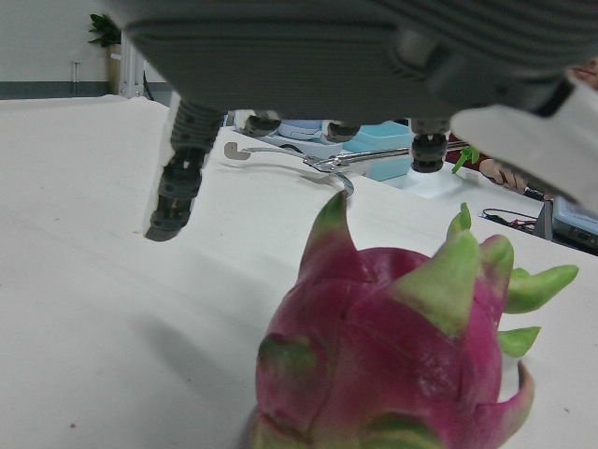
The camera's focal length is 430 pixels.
<question>Find the real distance, not the image one, between the point at (207, 63) and the point at (63, 241). Answer in m. Format: JSON</question>
<answer>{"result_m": 0.294}</answer>
<question>Could you work out the distance between the fruit seen at (402, 365) and the point at (476, 183), in m? Format: JSON</question>
<answer>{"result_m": 1.031}</answer>
<question>What distance is the point at (476, 183) from the camera at, in m? Format: JSON</question>
<answer>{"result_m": 1.076}</answer>
<question>Tell me how far it is between the point at (279, 313) and the point at (347, 423). Answer in m. Format: JSON</question>
<answer>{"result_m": 0.059}</answer>
<question>From the camera, how far is the fruit seen at (402, 365), in m? Format: JSON</question>
<answer>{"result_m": 0.140}</answer>
<question>Give me the depth of the point at (347, 423). Answer in m. Format: JSON</question>
<answer>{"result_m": 0.137}</answer>
<question>What's the depth to the point at (233, 214), in m? Format: JSON</question>
<answer>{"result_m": 0.431}</answer>
